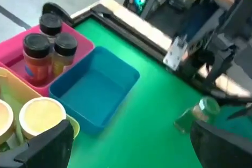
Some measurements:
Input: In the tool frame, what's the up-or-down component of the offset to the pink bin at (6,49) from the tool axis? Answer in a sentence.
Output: In the tool frame, the up-or-down offset from the tool line to the pink bin at (6,49) is 1.2 inches up.
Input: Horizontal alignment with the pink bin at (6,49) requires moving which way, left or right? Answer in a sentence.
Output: With the gripper as reference, the pink bin at (6,49) sits to the left.
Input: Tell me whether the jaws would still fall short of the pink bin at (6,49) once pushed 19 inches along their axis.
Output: No.
